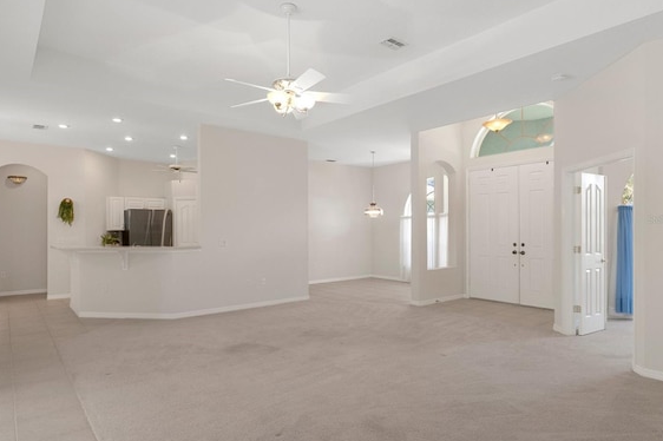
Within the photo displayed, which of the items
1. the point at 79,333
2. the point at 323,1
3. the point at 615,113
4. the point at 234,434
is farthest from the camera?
the point at 79,333

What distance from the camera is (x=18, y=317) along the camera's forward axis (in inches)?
249

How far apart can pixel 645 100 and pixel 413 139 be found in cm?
373

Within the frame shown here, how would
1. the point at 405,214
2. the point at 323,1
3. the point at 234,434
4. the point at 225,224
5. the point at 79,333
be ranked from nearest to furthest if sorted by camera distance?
1. the point at 234,434
2. the point at 323,1
3. the point at 79,333
4. the point at 225,224
5. the point at 405,214

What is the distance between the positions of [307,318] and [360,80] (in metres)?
3.59

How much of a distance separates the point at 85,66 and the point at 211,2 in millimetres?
2199

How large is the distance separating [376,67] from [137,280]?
4.78 meters

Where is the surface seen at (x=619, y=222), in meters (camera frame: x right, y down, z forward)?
(4.24, 0.03, 6.22)

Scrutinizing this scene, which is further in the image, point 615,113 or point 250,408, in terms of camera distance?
point 615,113

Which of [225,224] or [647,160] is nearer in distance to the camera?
[647,160]

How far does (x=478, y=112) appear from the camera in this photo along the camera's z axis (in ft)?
19.8

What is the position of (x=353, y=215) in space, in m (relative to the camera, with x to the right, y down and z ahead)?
(0.59, -0.15, 11.35)

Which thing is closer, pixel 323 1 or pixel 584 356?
pixel 323 1

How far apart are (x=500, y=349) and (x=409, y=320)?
1.60 m

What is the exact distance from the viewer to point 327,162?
10799mm

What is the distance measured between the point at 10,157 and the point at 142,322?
470cm

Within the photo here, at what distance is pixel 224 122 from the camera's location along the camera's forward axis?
6.56 m

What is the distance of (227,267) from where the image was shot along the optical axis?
22.6 ft

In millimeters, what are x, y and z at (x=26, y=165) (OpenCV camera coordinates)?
(-6406, -1152, 8274)

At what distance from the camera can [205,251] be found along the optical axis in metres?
6.66

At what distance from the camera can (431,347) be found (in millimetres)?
4810

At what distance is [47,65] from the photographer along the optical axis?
4.49 m

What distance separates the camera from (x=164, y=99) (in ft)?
18.4
